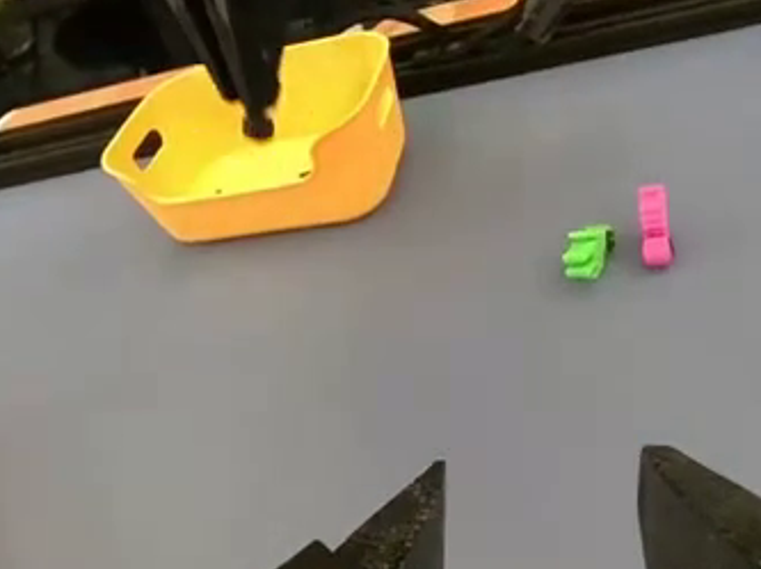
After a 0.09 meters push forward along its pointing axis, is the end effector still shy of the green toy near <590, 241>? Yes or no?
Yes
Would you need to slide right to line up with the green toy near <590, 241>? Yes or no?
Yes
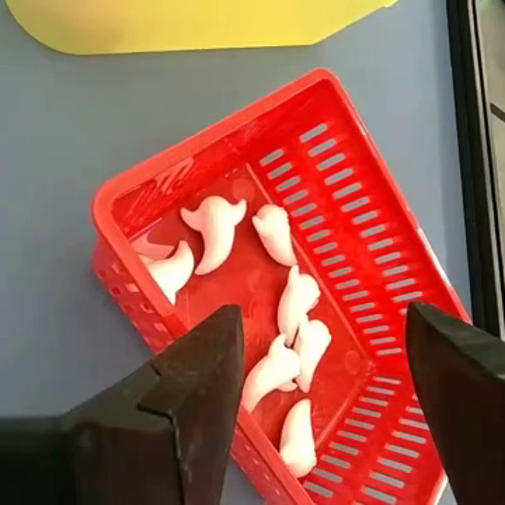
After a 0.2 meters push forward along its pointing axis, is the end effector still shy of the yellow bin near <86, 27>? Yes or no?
No
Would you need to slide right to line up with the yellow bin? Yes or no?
No
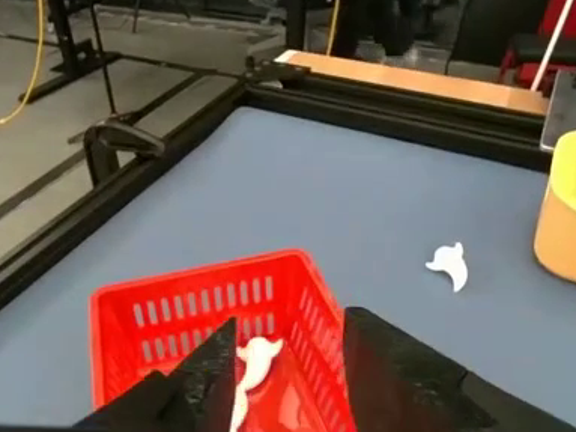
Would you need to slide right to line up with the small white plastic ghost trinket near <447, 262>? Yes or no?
Yes
